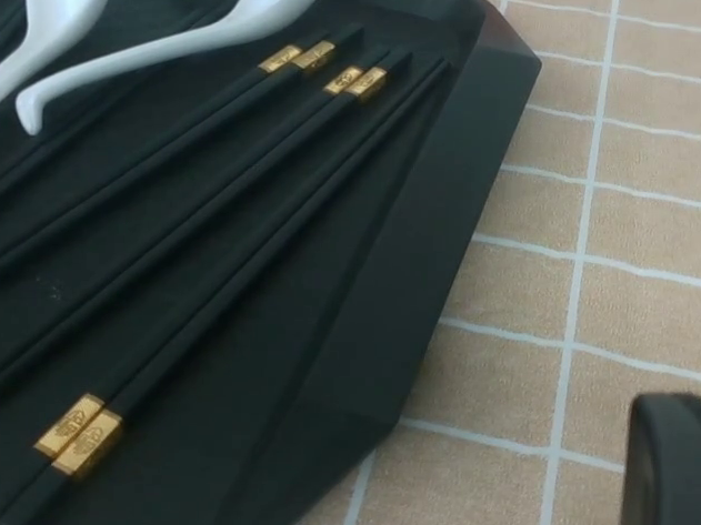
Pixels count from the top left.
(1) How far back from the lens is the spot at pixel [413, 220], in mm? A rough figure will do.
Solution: 319mm
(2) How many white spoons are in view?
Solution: Two white spoons are partly in view.
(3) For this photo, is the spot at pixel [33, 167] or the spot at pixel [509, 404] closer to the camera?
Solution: the spot at pixel [509, 404]
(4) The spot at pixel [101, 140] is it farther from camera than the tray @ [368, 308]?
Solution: yes
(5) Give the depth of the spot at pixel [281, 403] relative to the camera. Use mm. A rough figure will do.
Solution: 291mm
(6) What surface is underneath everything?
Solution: A tan surface with a grid of pale lines.
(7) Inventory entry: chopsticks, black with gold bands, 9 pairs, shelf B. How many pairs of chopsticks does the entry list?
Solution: The entry lists 9 pairs of chopsticks.
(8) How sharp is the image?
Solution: Slightly soft, but mostly clear.
